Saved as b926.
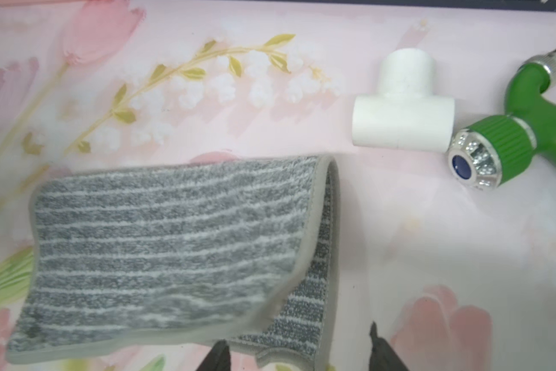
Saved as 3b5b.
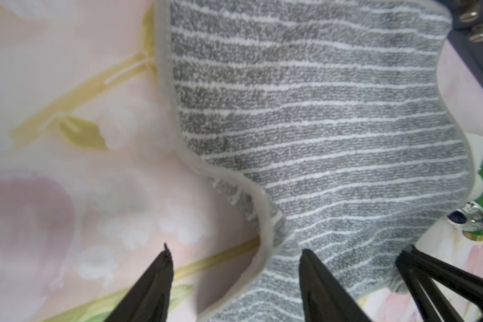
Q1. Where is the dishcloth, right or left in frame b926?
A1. left

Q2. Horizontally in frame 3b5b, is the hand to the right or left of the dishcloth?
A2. left

